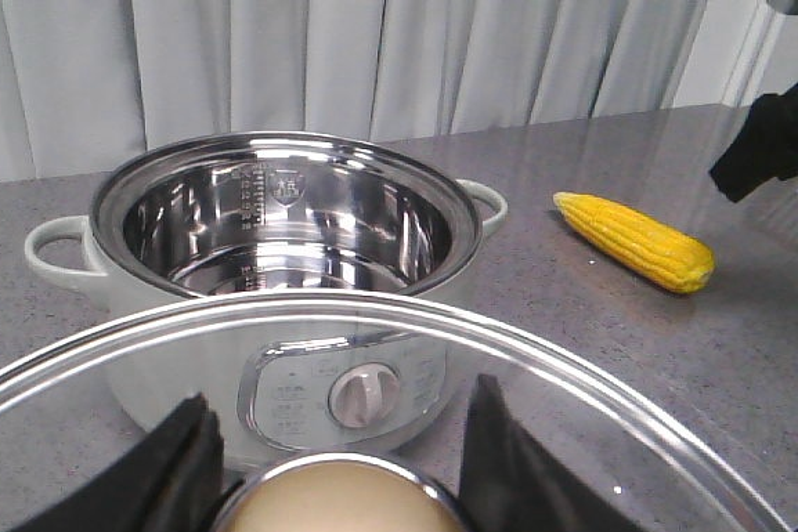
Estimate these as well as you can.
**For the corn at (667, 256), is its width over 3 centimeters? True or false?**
True.

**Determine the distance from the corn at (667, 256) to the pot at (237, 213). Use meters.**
0.381 meters.

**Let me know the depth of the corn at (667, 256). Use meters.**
0.609 meters.

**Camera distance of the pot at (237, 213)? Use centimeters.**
51.2 centimeters.

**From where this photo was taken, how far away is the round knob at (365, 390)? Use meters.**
0.347 meters.

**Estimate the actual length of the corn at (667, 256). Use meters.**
0.175 meters.

